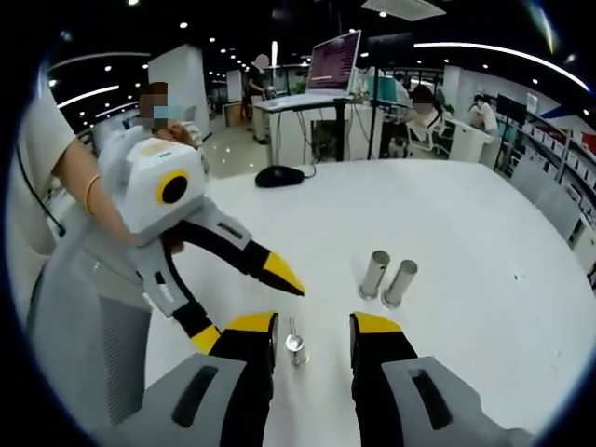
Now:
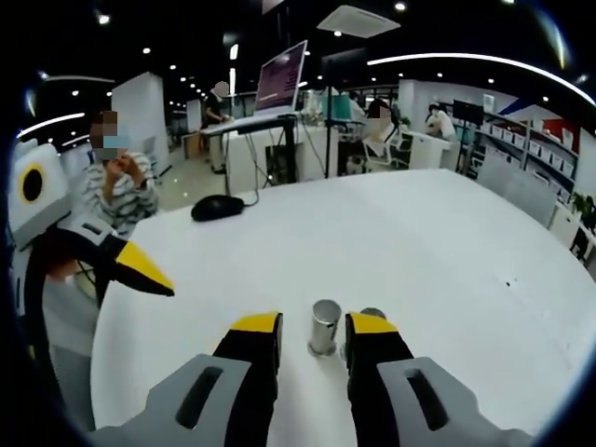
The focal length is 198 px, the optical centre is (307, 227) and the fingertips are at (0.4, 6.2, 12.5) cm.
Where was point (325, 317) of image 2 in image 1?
[379, 261]
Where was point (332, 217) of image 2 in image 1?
[380, 196]
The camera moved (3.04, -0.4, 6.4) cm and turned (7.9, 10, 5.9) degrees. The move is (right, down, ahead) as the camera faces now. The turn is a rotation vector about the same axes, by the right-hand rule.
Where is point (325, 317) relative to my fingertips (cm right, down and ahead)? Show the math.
Match in image 1: (379, 261)
Lens distortion: too large to triangulate
Estimated depth ≈ 11.5 cm
Right of the camera ≈ 1.1 cm
Down from the camera ≈ 5.7 cm
From the fingertips = (right, down, depth) - fingertips = (1.1, 5.7, 11.5) - (0.4, 6.2, 12.5) = (0.7, -0.5, -1.0) cm
Between the fingers? yes
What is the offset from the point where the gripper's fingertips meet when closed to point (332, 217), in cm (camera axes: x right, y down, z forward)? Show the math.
Match in image 1: (380, 196)
Lens distortion: small
Without the rotation = (380, 196) rotated by (-7.9, -10, -5.9) degrees = (340, 219)
Shift in x = 340 - 332 = 8 px, too small to triangulate
Estimated depth ≈ 34.7 cm
Right of the camera = (x - centre x) × depth / focal length = (332 - 307) × 34.7 / 198 = 4.4 cm
Down from the camera = (y - centre y) × depth / focal length = (217 - 227) × 34.7 / 198 = -1.8 cm
From the fingertips = (right, down, depth) - fingertips = (4.4, -1.8, 34.7) - (0.4, 6.2, 12.5) = (4.0, -8.0, 22.2) cm
Between the fingers? no
